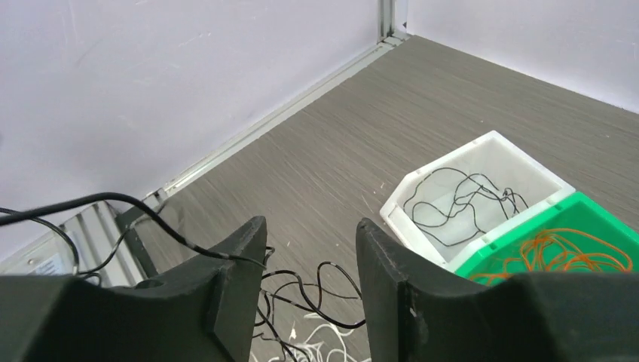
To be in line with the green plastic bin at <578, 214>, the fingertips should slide 288 mm right.
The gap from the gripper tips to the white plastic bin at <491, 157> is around 373 mm.
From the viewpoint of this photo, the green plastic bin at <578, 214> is 349 mm away.
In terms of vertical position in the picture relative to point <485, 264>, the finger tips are further up.
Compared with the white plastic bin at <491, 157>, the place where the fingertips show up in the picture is lower.
